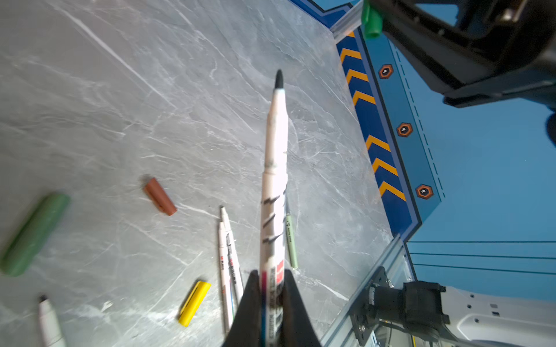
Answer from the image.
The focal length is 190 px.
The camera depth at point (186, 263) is 8.7in.
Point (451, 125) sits 22.2in from the camera.
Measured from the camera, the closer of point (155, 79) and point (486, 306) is point (155, 79).
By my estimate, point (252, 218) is 11.6in from the camera.
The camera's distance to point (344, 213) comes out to 18.6in.
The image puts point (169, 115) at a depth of 9.7in.
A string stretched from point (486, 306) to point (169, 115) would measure 21.6in.
